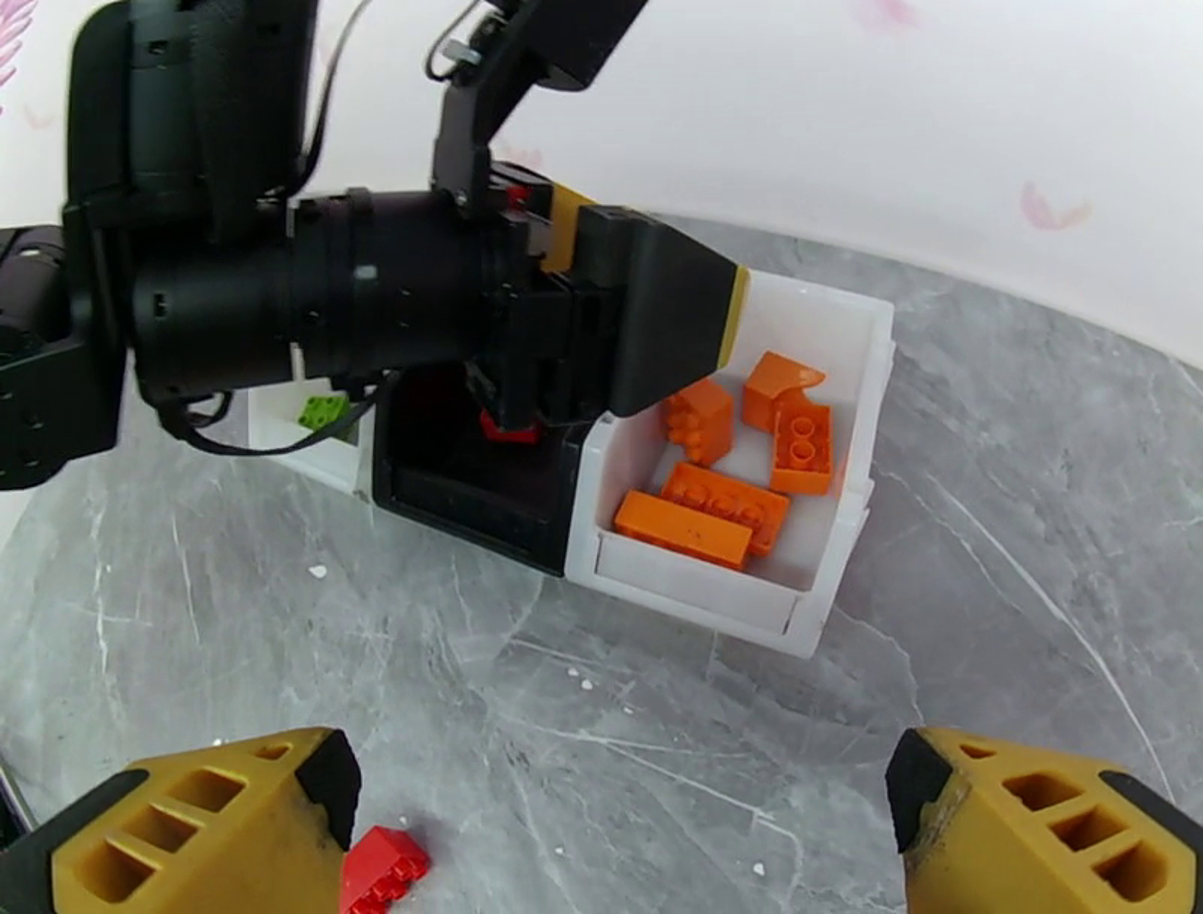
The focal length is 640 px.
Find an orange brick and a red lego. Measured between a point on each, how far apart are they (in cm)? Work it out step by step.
Orange brick: pixel (758, 508), depth ≈ 31.2 cm
Red lego: pixel (385, 862), depth ≈ 21.3 cm
Gap across the image ≈ 22.5 cm
Depth gap = 31.2 - 21.3 = 9.9 cm
Distance = sqrt(gap across the image^2 + depth gap^2) = sqrt(22.5^2 + 9.9^2) = 24.6 cm
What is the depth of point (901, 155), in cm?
40.6
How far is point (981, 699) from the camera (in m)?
0.25
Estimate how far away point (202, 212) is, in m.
0.11
